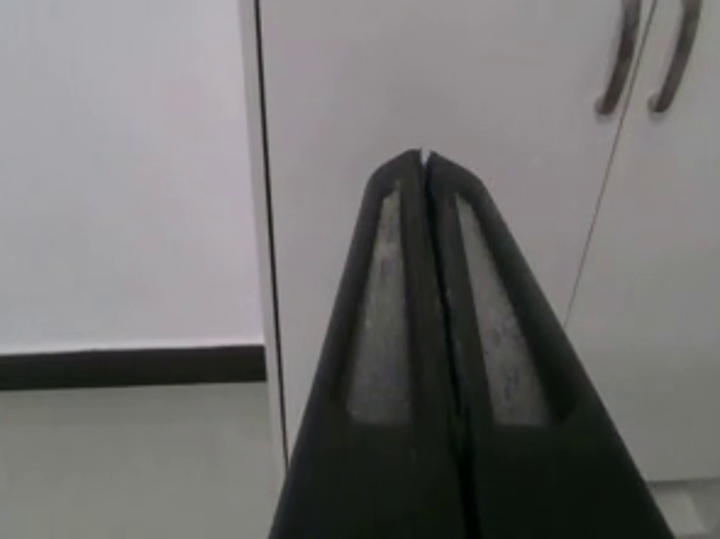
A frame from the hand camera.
So how far away from us is the spot at pixel (169, 96) in this picture?
Options: 198 millimeters | 424 millimeters | 909 millimeters
909 millimeters
Measure the straight-line distance from the spot at pixel (277, 384) to the spot at pixel (169, 96).
Options: 181 millimeters | 366 millimeters | 257 millimeters | 127 millimeters
366 millimeters
Which is farther out, the spot at pixel (103, 296) or the spot at pixel (477, 81)?
Options: the spot at pixel (103, 296) | the spot at pixel (477, 81)
the spot at pixel (103, 296)
What's the distance from my viewpoint to the spot at pixel (635, 164)?
Options: 644 millimeters | 1193 millimeters
644 millimeters
How far away does the spot at pixel (667, 247) sit from the point where this was shot?
Options: 714 millimeters | 2797 millimeters | 1774 millimeters | 1125 millimeters
714 millimeters
camera to the spot at pixel (628, 284) distance pls
Options: 1489 millimeters | 371 millimeters | 743 millimeters | 185 millimeters
743 millimeters
Looking at this photo, what's the depth of the spot at pixel (277, 384)?
Options: 1420 millimeters | 425 millimeters | 777 millimeters
777 millimeters
Estimate the real-world distance between the spot at pixel (477, 81) and the spot at pixel (635, 164).
Options: 94 millimeters | 167 millimeters | 296 millimeters | 53 millimeters
167 millimeters
